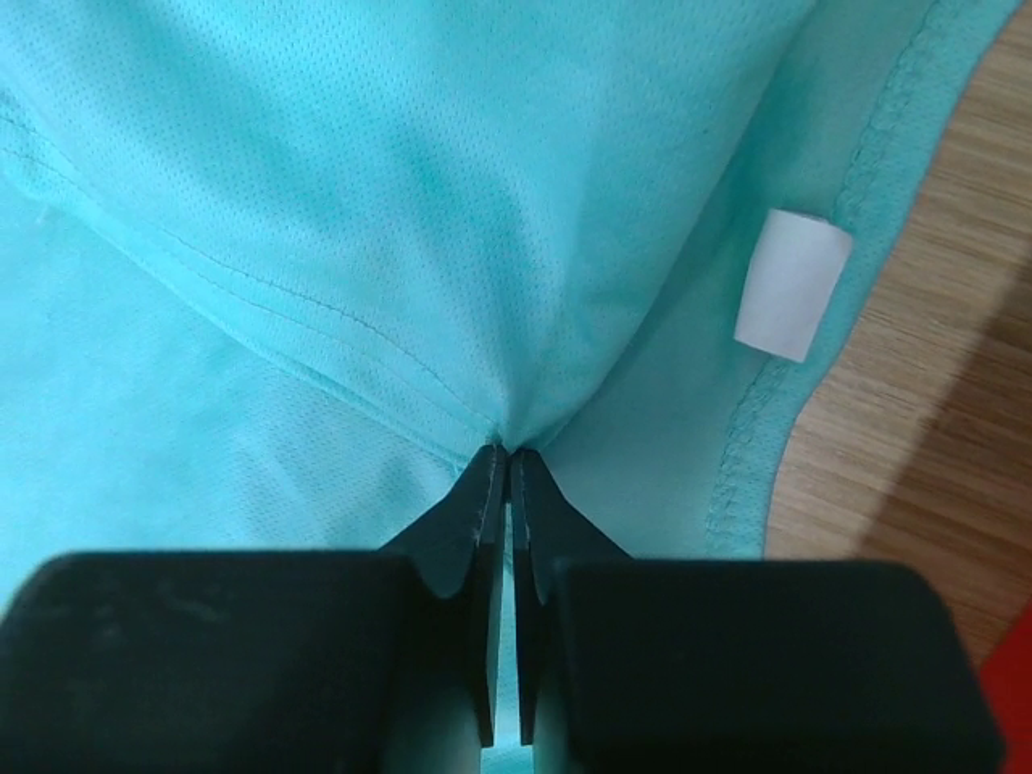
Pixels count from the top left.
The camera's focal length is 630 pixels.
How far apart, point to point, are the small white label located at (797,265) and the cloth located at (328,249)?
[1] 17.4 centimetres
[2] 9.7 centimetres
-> [2] 9.7 centimetres
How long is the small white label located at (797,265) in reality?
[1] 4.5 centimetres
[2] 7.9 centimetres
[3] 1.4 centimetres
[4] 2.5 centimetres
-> [4] 2.5 centimetres
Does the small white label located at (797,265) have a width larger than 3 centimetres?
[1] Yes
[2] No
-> [2] No
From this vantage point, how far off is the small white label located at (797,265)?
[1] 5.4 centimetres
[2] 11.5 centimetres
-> [2] 11.5 centimetres
